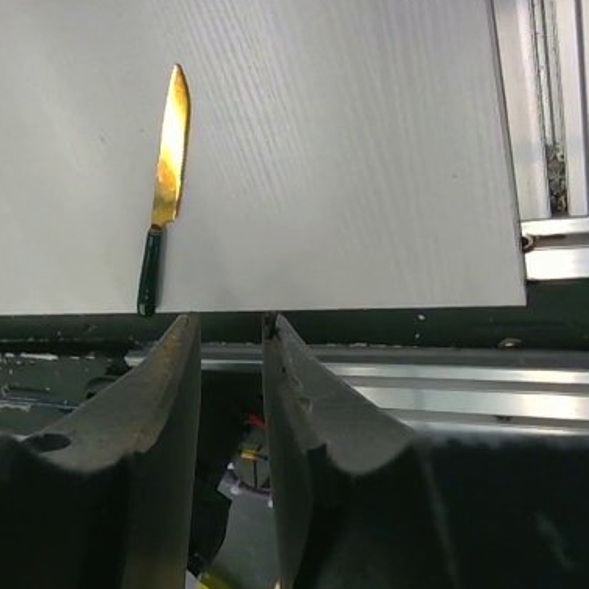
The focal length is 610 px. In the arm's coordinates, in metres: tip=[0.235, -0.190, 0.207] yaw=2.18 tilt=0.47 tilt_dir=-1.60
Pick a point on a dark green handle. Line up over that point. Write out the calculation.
Dark green handle: pixel (153, 243)
Going straight down, the gripper lands at: (382, 74)
Offset right in the image ≈ -0.135 m
Offset up in the image ≈ -0.135 m
Image right, in the arm's axes = (cos(yaw), sin(yaw)) = (cos(2.18), sin(2.18)) = (-0.572, 0.820)
Image up, in the arm's axes = (-sin(yaw), cos(yaw)) = (-0.820, -0.572)
Move = offset right · image right + offset up · image up = -0.135 · (-0.572, 0.820) + (-0.135) · (-0.820, -0.572) = (0.188, -0.033) m
New position = tip + move = (0.235, -0.190) + (0.188, -0.033) = (0.423, -0.223) m
Distance to move = √(0.188² + (-0.033)²) = 0.191 m
Lined up before the move (within 0.02 m)? 0.191 ≥ 0.02, so no
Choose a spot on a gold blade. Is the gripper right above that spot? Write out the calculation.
Gold blade: pixel (178, 98)
Going straight down, the gripper lands at: (382, 74)
Offset right in the image ≈ -0.114 m
Offset up in the image ≈ -0.030 m
Image right, in the arm's axes = (cos(yaw), sin(yaw)) = (cos(2.18), sin(2.18)) = (-0.572, 0.820)
Image up, in the arm's axes = (-sin(yaw), cos(yaw)) = (-0.820, -0.572)
Move = offset right · image right + offset up · image up = -0.114 · (-0.572, 0.820) + (-0.030) · (-0.820, -0.572) = (0.090, -0.076) m
New position = tip + move = (0.235, -0.190) + (0.090, -0.076) = (0.325, -0.266) m
Distance to move = √(0.090² + (-0.076)²) = 0.118 m
Lined up (within 0.02 m)? 0.118 ≥ 0.02, so no
